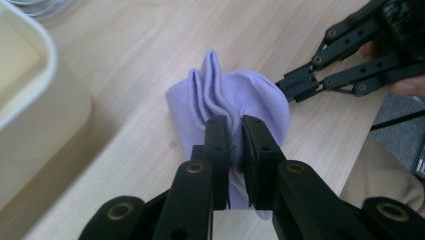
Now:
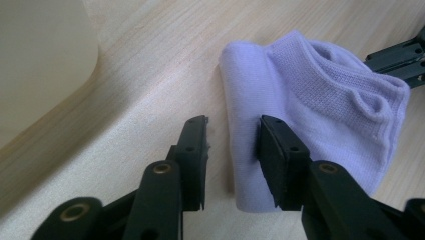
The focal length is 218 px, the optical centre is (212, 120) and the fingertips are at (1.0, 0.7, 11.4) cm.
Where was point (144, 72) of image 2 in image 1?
[124, 109]
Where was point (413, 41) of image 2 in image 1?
[309, 64]
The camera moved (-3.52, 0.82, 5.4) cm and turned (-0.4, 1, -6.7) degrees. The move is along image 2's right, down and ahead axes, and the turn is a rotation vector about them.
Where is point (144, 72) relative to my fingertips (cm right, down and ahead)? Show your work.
Match in image 1: (124, 109)
Lens distortion: small
With the camera's turn undone = (124, 109) rotated by (0.4, -1, 6.7) degrees = (121, 97)
Parallax in y = 97 - 72 = 25 px
Pixels from centre = 97 - 120 = -23 px
Depth = (focal length * move down - pixels from centre * move ahead) / parallax = (218 * 0.82 - (-23) * 5.4) / 25 = (178.76 - (-124.2)) / 25 = 302.96 / 25 = 12.1 cm
Right of the camera = (x - centre x) * depth / focal length = (144 - 212) * 12.1 / 218 = -3.8 cm
Down from the camera = (y - centre y) * depth / focal length = (72 - 120) * 12.1 / 218 = -2.7 cm
From the fingertips = (right, down, depth) - fingertips = (-3.8, -2.7, 12.1) - (1.0, 0.7, 11.4) = (-4.8, -3.4, 0.7) cm
Between the fingers? no
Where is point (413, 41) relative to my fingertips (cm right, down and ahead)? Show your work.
Match in image 1: (309, 64)
Lens distortion: small
With the camera's turn undone = (309, 64) rotated by (0.4, -1, 6.7) degrees = (311, 74)
Parallax in x = 311 - 413 = -102 px
Pixels from centre = 311 - 212 = 99 px
Depth = (focal length * move right - pixels from centre * move ahead) / parallax = (218 * (-3.52) - 99 * 5.4) / (-102) = (-767.36 - 534.6) / (-102) = -1301.96 / (-102) = 12.8 cm
Right of the camera = (x - centre x) * depth / focal length = (413 - 212) * 12.8 / 218 = 11.8 cm
Down from the camera = (y - centre y) * depth / focal length = (41 - 120) * 12.8 / 218 = -4.6 cm
From the fingertips = (right, down, depth) - fingertips = (11.8, -4.6, 12.8) - (1.0, 0.7, 11.4) = (10.8, -5.3, 1.4) cm
Between the fingers? no
